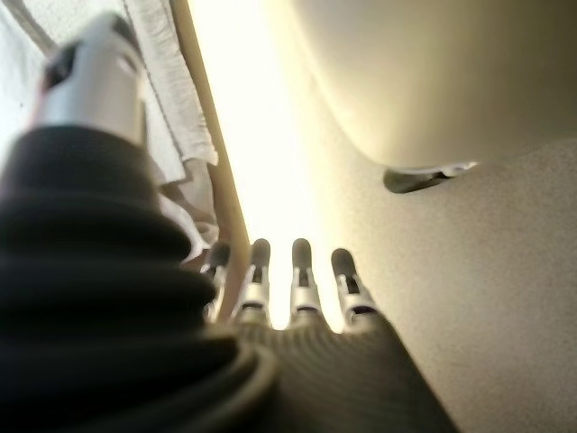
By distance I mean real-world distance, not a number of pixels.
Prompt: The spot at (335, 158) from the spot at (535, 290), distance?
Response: approximately 440 millimetres

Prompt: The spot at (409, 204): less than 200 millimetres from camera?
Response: nope

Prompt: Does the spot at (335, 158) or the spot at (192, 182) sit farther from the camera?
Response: the spot at (335, 158)

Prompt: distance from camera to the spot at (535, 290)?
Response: approximately 521 millimetres

